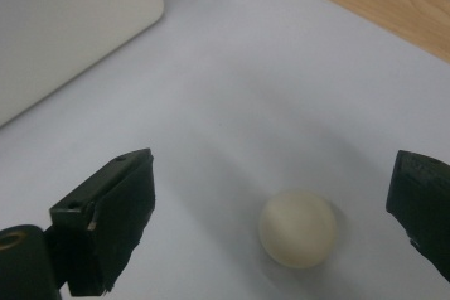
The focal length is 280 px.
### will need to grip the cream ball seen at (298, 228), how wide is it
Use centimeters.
4.6 centimeters

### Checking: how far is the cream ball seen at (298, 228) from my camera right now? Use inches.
6.3 inches

